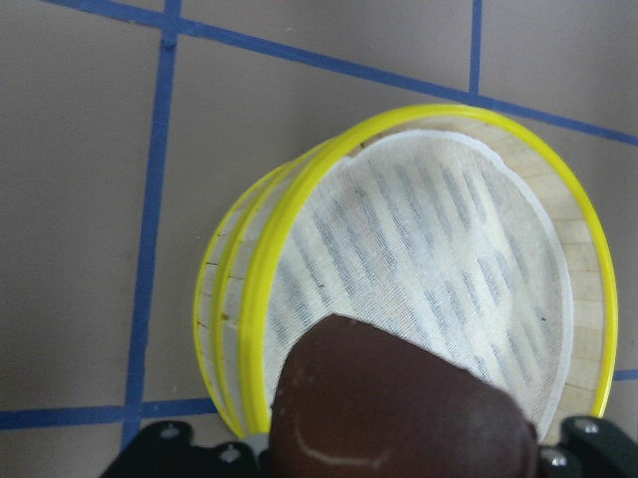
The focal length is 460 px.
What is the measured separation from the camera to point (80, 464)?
0.262 meters

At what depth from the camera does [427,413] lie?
4.62 inches

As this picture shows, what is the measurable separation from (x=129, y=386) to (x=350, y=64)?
0.264 m

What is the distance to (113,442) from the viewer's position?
0.882 ft

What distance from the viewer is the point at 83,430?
0.263m

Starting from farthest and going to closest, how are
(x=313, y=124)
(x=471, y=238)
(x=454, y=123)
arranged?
(x=313, y=124)
(x=471, y=238)
(x=454, y=123)

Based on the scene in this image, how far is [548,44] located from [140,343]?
0.426 metres

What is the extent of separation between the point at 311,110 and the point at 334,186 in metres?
0.111

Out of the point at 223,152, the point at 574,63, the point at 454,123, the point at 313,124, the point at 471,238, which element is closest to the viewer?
the point at 454,123

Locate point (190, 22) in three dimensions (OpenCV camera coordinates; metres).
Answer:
(-0.084, -0.138, 0.293)

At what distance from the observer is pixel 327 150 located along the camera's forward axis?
203 mm

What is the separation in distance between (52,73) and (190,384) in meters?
0.201

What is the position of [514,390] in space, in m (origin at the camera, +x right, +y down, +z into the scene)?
(0.119, 0.095, 0.286)

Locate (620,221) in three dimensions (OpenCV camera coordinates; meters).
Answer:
(0.298, -0.017, 0.461)

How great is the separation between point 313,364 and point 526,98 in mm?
369

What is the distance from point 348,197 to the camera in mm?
241

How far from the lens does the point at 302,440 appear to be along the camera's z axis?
11.2 centimetres

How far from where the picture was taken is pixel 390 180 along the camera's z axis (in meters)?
0.251

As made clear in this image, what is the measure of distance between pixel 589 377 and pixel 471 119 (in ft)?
0.562

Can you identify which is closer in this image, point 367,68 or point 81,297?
point 81,297

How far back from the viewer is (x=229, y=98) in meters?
0.302

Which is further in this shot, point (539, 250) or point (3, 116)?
point (539, 250)

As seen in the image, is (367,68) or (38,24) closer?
(38,24)
